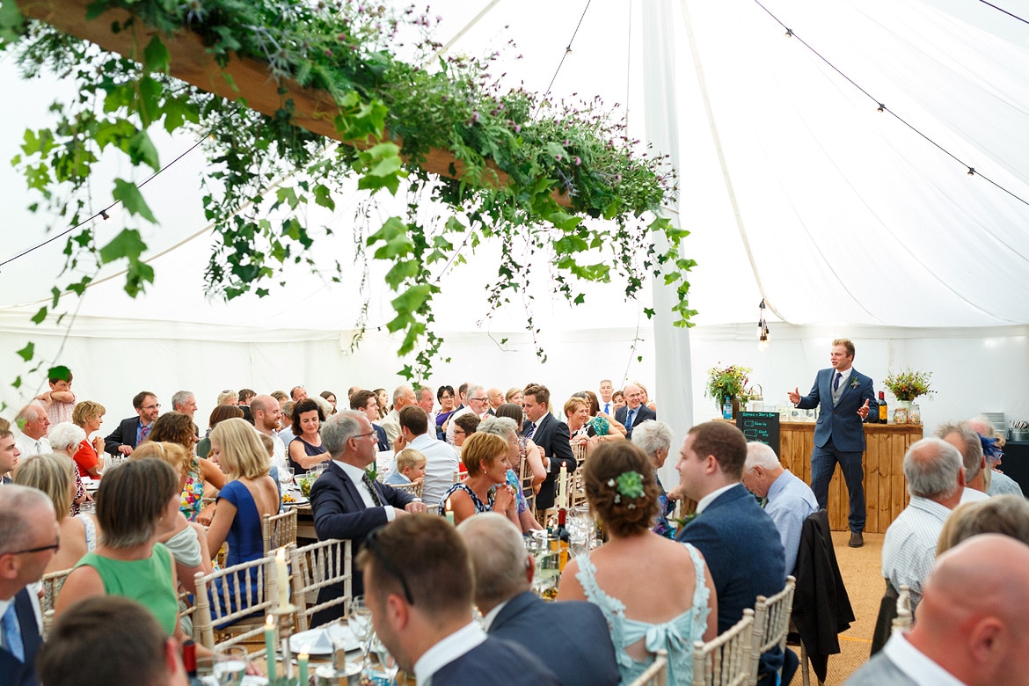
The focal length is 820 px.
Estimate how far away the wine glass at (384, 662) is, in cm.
251.6
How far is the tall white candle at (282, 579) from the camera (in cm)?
242.4
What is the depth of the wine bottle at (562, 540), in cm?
391.0
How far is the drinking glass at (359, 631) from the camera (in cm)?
268.0
